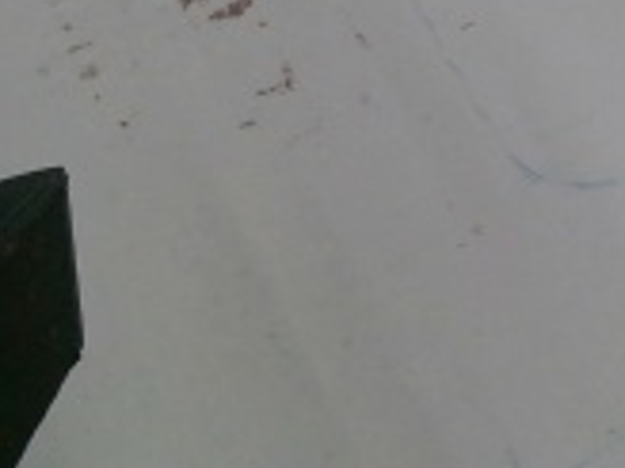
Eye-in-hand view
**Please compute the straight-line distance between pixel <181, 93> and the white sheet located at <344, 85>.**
2.3 inches

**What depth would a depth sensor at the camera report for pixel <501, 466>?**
10.4 inches

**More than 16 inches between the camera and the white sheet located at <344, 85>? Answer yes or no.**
No

